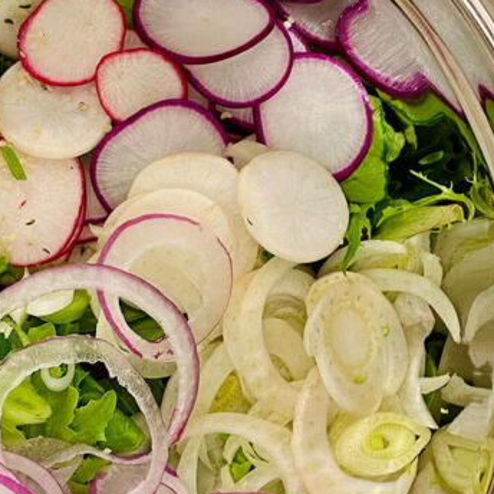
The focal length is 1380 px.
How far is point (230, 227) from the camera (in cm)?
34.9
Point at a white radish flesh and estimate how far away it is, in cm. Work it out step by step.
Pixel: (193, 213)
Edge pixels: (127, 203), (256, 241)
Span in pixels = sqrt((256 - 127)^2 + (241 - 203)^2) = 134 px
Actual span ≈ 3.4 cm
Depth = focal length * actual span / span in pixels = 1380 * 3.4 / 134 = 35.0 cm
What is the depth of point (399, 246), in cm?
34.5
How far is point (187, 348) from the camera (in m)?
0.34
